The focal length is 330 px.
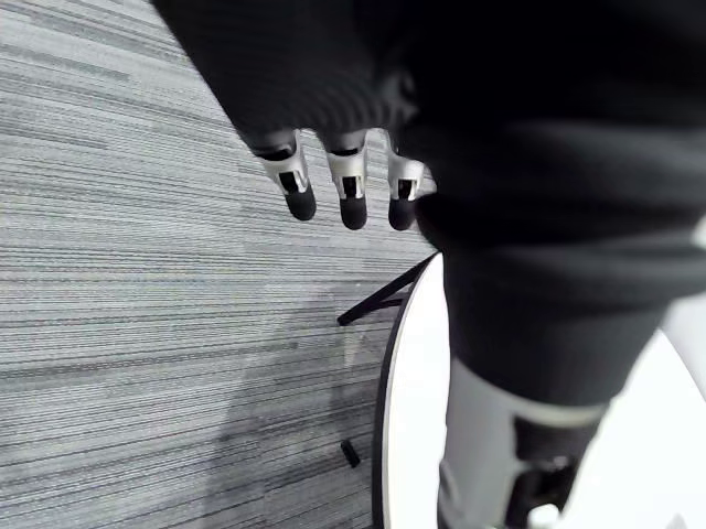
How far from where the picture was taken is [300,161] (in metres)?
0.136

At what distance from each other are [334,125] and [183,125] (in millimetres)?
731

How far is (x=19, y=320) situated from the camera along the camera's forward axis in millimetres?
425

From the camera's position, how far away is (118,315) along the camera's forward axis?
1.575 feet

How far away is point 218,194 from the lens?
2.097 feet

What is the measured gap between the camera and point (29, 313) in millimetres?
432

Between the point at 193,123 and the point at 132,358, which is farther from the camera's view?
the point at 193,123

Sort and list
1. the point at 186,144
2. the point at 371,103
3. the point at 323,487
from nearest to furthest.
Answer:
the point at 371,103 < the point at 323,487 < the point at 186,144

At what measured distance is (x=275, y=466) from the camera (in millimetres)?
504

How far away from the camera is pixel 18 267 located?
1.460 feet

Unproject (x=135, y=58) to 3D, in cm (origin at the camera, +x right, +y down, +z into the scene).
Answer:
(-45.3, -43.1, 66.5)

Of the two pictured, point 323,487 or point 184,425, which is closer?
point 184,425

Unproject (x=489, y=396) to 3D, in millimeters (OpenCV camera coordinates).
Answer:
(26, 24, 67)

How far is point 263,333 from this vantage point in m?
0.573

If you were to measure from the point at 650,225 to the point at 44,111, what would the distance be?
79.4 cm

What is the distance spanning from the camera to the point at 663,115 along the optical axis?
44 mm

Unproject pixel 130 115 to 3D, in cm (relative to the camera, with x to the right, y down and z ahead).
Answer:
(-42.6, -29.4, 61.5)

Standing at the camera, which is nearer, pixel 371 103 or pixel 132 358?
pixel 371 103

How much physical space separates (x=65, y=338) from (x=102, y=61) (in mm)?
534

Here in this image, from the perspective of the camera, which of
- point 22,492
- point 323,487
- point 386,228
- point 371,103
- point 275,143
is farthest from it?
point 386,228

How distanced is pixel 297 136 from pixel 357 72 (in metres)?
0.063

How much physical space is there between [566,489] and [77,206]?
0.669 metres

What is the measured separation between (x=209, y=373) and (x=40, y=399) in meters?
0.191
